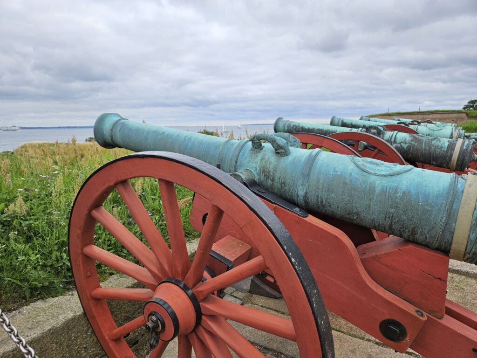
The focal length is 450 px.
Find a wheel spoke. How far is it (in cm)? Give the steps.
Pixel: (175, 230)
Edges: (165, 181), (182, 279)
Apparent size = √((182 - 165)² + (279 - 181)²) = 99 px
Actual size ≈ 42.5 cm
Depth = focal length × actual size / apparent size = 450 × 42.5 / 99 = 193.2 cm
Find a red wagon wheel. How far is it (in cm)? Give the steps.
Pixel: (376, 145)
Edges: (330, 134), (406, 163)
Apparent size = √((406 - 330)² + (163 - 134)²) = 81 px
Actual size ≈ 84.3 cm
Depth = focal length × actual size / apparent size = 450 × 84.3 / 81 = 468.3 cm
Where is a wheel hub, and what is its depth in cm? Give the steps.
Pixel: (172, 311)
Edges: (152, 347), (185, 284)
Apparent size = √((185 - 152)² + (347 - 284)²) = 71 px
Actual size ≈ 29.3 cm
Depth = focal length × actual size / apparent size = 450 × 29.3 / 71 = 185.7 cm
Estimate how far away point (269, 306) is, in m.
2.978
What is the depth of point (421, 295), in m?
1.976
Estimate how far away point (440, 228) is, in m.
1.894
